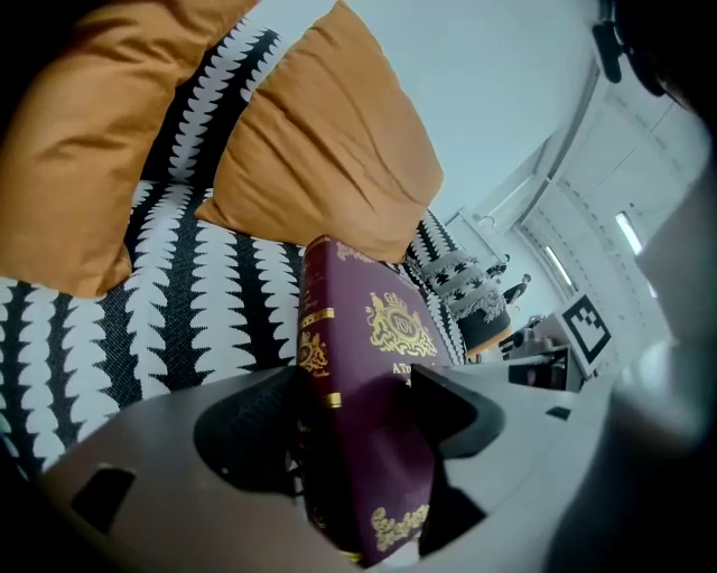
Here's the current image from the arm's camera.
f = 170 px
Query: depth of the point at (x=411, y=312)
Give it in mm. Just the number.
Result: 132
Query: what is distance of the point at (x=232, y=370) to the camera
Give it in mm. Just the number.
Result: 98
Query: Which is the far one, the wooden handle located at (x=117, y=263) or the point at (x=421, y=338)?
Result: No wooden handle in view
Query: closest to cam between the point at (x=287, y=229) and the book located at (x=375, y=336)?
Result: book located at (x=375, y=336)
